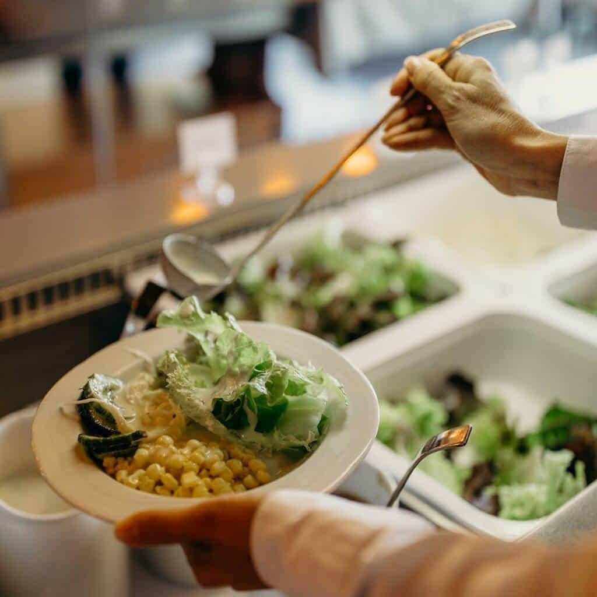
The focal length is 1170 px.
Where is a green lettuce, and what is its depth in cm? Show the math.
Position in the image: (245, 384)
Opposite edges: (157, 323), (326, 429)
Apparent size = √((326 − 157)² + (429 − 323)²) = 199 px
True size ≈ 13.4 cm
Distance from the camera = focal length × true size / apparent size = 1170 × 13.4 / 199 = 78.8 cm
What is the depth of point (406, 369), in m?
1.158
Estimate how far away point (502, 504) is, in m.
1.002
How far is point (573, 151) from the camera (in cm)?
91.1
